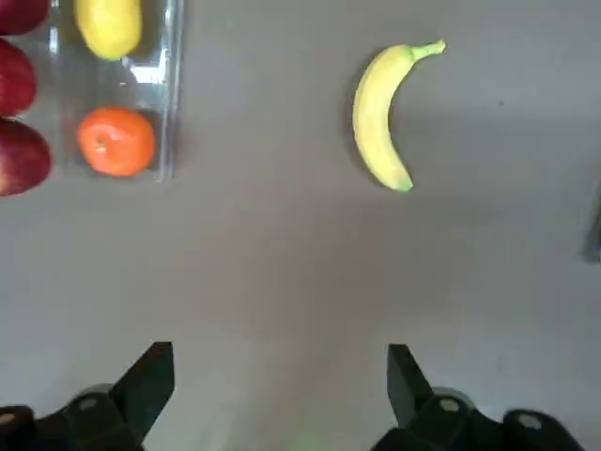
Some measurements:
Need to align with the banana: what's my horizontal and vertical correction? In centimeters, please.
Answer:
right by 9.5 cm, then up by 15.0 cm
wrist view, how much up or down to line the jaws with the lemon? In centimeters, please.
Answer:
up by 22.1 cm
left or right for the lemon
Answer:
left
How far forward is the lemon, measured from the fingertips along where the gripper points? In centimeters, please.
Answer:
21.3 cm
